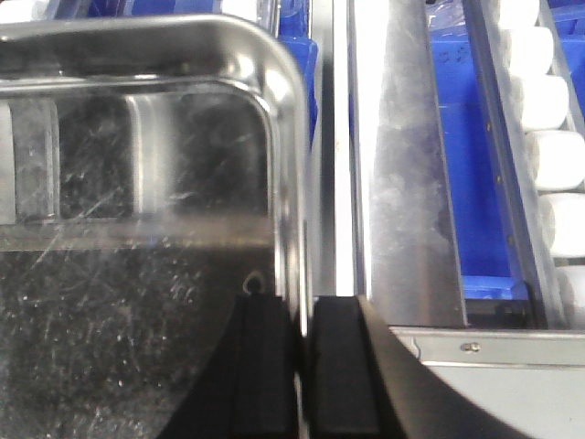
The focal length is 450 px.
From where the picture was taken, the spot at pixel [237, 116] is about six inches away.
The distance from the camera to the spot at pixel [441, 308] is eight inches.
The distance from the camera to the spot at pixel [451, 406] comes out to three inches.
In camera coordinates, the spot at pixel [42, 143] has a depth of seven inches.
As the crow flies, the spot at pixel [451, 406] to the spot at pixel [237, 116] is five inches.
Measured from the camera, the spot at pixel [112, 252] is six inches away.
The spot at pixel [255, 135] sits six inches from the camera.
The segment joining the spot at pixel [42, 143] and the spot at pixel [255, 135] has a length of three inches.
